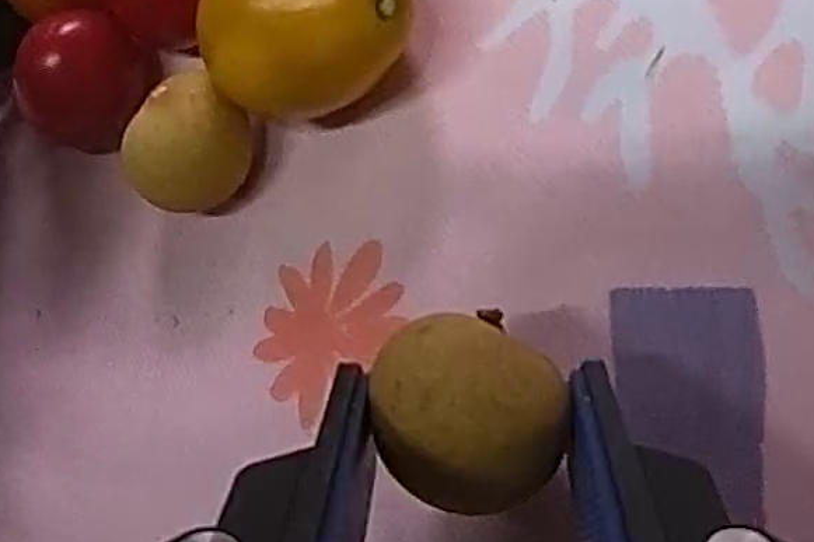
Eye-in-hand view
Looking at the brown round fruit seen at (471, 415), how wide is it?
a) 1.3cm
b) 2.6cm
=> b
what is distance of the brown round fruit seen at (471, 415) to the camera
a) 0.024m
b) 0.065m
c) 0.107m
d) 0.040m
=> c
